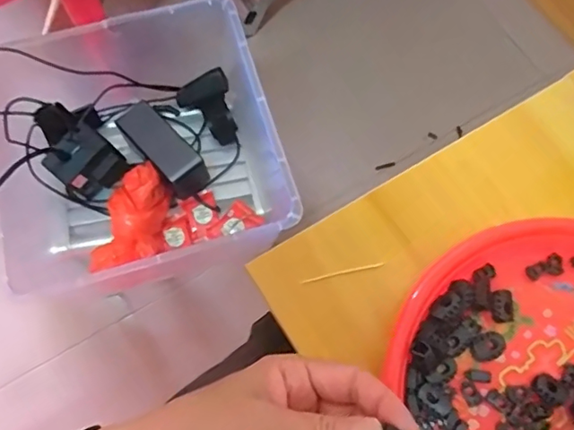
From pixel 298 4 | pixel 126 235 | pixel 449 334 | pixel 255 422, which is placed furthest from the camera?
pixel 298 4

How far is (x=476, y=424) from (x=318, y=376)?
12.8cm

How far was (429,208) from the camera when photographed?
1.294 ft

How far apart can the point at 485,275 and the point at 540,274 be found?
3.9 centimetres

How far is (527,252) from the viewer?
389 mm

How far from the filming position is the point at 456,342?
14.19 inches

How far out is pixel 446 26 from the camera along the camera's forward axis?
48.85 inches

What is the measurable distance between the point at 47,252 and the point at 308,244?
0.45 meters

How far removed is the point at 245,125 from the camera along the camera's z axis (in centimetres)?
75.2

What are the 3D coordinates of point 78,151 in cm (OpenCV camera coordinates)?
(-24.2, -7.4, 64.2)

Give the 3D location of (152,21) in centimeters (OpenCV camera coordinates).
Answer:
(-16.1, -23.2, 66.0)

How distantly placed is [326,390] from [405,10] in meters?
1.10

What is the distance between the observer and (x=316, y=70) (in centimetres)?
122.1

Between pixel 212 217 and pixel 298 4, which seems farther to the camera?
pixel 298 4

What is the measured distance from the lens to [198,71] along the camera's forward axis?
28.98 inches

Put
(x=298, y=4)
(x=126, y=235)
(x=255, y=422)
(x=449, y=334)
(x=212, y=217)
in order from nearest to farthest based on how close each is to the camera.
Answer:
(x=255, y=422) < (x=449, y=334) < (x=126, y=235) < (x=212, y=217) < (x=298, y=4)

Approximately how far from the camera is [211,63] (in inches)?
28.80

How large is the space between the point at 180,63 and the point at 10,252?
32.6 cm

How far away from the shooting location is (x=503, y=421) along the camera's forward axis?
348 millimetres

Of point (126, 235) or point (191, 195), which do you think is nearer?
point (126, 235)

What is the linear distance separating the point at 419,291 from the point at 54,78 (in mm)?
527

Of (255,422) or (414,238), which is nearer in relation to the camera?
(255,422)

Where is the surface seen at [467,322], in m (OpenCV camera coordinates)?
(0.120, 0.072, 0.366)
